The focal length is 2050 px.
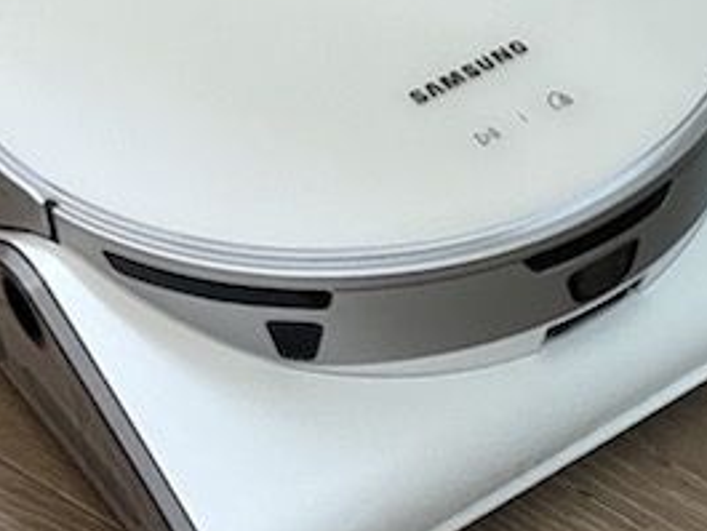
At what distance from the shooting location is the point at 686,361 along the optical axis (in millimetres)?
884

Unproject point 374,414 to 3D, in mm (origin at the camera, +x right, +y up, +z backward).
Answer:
(9, -60, -833)

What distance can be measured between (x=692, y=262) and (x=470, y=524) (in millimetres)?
148

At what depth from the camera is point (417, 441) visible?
2.73 ft

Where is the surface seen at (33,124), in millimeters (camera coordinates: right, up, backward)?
(-127, 56, -829)

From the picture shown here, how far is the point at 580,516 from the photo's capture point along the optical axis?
89 centimetres

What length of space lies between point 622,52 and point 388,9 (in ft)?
0.33

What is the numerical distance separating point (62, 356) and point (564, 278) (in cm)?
20

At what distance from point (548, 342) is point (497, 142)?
0.32 ft

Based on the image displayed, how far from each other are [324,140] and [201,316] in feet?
0.28

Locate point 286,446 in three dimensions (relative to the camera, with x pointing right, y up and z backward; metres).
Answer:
(-0.03, -0.07, -0.82)

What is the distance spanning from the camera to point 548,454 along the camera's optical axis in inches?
34.2

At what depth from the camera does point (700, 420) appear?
0.92 metres

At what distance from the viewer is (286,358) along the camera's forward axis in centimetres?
83

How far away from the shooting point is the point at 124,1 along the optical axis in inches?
34.0

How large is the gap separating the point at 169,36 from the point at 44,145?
0.23 ft

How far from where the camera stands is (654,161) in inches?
31.4

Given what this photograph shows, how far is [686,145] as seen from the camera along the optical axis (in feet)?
2.63
